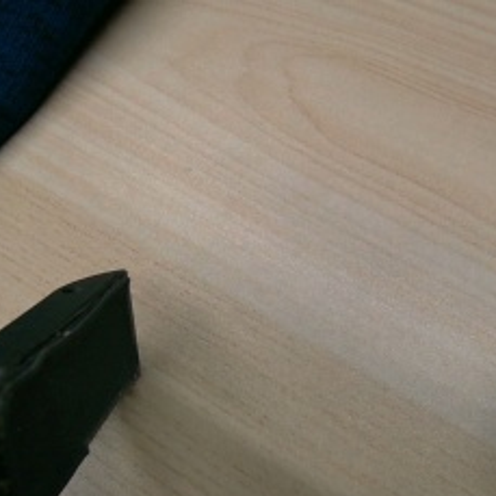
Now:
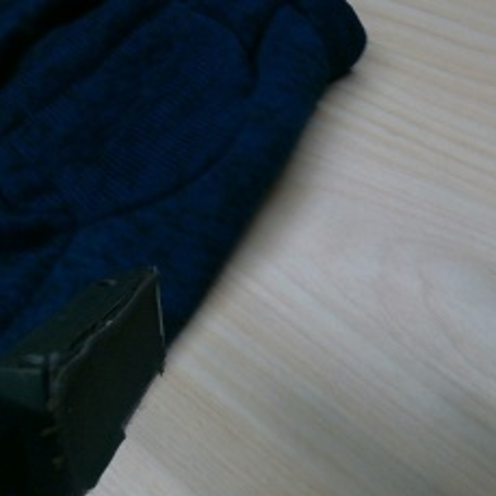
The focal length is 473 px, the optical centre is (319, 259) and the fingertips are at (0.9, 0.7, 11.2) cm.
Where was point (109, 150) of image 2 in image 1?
out of view
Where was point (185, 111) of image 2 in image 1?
out of view
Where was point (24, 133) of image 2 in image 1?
out of view
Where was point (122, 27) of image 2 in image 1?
out of view
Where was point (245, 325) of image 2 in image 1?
[92, 126]
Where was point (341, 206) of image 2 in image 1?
[202, 17]
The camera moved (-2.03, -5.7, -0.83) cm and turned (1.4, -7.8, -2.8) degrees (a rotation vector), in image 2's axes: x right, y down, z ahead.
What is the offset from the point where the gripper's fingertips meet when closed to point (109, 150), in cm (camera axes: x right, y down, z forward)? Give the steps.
Match in image 1: out of view, so can't triangulate
Depth by eye ≈ 18.0 cm
Right of the camera = (x − centre x) × depth ÷ focal length = (109 − 319) × 18.0 ÷ 473 = -8.0 cm
Down from the camera = (y − centre y) × depth ÷ focal length = (150 − 259) × 18.0 ÷ 473 = -4.1 cm
Offset = (right, down, depth) − fingertips = (-8.0, -4.1, 18.0) − (0.9, 0.7, 11.2) = (-8.9, -4.8, 6.8) cm
Is that point where the fingertips would close? no
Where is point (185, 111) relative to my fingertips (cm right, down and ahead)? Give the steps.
Match in image 1: out of view, so can't triangulate
Depth by eye ≈ 18.2 cm
Right of the camera = (x − centre x) × depth ÷ focal length = (185 − 319) × 18.2 ÷ 473 = -5.2 cm
Down from the camera = (y − centre y) × depth ÷ focal length = (111 − 259) × 18.2 ÷ 473 = -5.7 cm
Offset = (right, down, depth) − fingertips = (-5.2, -5.7, 18.2) − (0.9, 0.7, 11.2) = (-6.1, -6.4, 7.0) cm
Is that point where the fingertips would close? no
